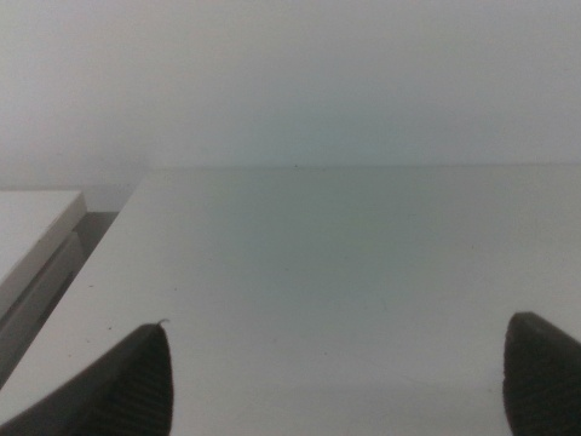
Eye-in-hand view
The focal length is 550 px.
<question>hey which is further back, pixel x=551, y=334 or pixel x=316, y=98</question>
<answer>The more distant is pixel x=316, y=98.</answer>
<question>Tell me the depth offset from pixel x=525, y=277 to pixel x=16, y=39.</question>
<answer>Pixel x=16, y=39 is 6.0 inches farther back.</answer>
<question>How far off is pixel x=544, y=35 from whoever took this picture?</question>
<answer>21.7 inches from the camera.</answer>
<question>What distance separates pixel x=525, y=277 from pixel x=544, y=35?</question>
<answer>Looks like 10.7 inches.</answer>
